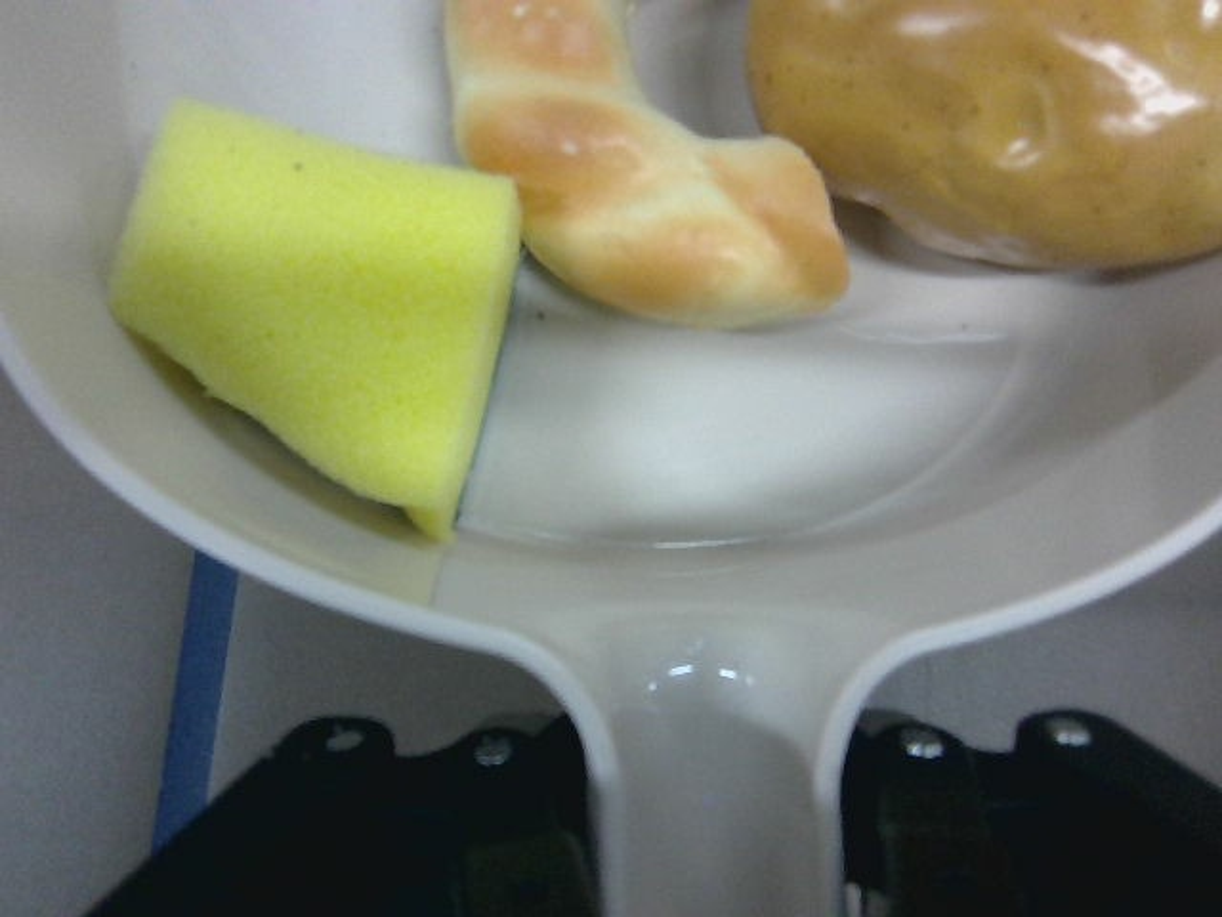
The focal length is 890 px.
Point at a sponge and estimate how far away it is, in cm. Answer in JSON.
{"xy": [325, 277], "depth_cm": 14.1}
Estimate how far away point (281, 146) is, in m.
0.14
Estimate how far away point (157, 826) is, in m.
0.18
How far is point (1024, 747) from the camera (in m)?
0.10
